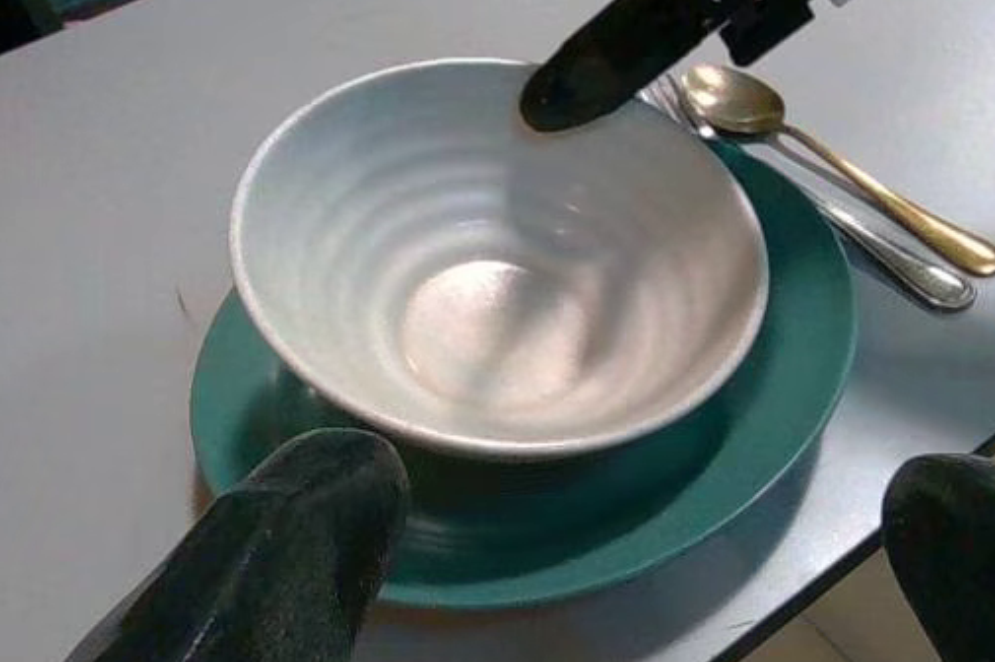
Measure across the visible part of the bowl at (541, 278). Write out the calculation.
Real size ≈ 15.3 cm
Edges: (242, 175), (747, 349)
Size in the image = √((747 - 242)² + (349 - 175)²) = 534 px
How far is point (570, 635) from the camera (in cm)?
22.0
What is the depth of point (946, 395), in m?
0.261
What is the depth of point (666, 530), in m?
0.226
